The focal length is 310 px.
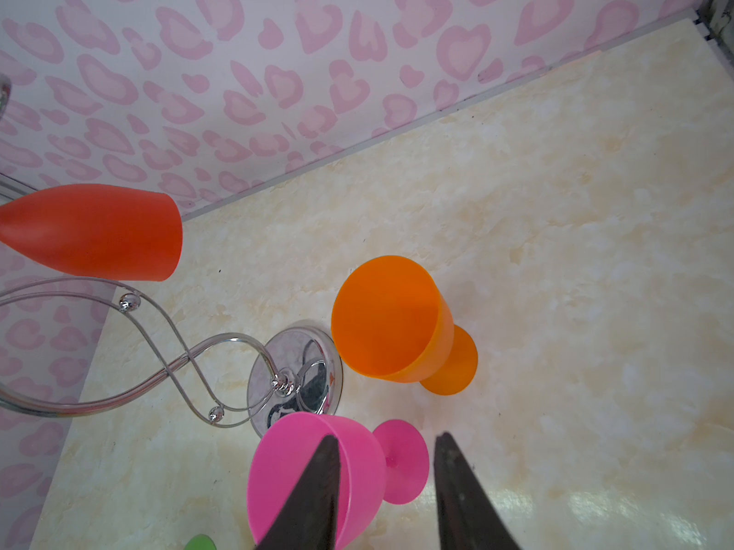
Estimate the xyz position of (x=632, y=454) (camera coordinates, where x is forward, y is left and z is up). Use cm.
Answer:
(24.5, -22.4, -14.2)

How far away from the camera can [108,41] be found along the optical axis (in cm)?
44.2

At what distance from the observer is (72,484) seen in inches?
22.73

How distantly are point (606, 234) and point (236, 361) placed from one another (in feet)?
1.715

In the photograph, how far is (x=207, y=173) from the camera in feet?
2.136

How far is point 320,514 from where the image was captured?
0.073m

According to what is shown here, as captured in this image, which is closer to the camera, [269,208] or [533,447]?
[533,447]

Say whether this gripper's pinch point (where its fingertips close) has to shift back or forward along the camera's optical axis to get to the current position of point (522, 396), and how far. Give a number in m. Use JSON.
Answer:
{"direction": "forward", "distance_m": 0.204}

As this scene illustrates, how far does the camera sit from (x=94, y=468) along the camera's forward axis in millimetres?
565

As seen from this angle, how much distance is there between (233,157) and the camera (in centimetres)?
61.1

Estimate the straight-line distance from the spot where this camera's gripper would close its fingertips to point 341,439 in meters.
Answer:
0.119

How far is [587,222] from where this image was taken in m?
0.325

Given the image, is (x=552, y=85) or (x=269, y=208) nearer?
(x=552, y=85)

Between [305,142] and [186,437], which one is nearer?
[186,437]

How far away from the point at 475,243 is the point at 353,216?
19.9 cm

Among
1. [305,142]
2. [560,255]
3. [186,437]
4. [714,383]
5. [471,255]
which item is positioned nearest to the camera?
[714,383]

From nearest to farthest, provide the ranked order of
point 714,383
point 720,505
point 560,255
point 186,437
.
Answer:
point 720,505
point 714,383
point 560,255
point 186,437

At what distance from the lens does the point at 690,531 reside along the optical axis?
21.7 cm

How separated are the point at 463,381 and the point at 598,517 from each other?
14.5 cm

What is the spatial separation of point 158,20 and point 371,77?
28.3cm

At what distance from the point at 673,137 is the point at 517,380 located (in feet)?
0.974

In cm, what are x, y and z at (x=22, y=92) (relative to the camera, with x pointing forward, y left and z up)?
(51.0, 53.2, 26.5)

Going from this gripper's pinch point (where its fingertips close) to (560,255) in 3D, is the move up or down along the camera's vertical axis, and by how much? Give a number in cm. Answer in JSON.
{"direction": "up", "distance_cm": 7.1}

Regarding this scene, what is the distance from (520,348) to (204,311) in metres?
0.527

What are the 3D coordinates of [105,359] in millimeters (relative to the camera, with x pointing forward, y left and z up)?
(675, 545, -165)

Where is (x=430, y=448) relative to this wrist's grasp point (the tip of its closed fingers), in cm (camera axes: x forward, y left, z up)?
(22.7, -6.3, -12.1)

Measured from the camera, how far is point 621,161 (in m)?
0.330
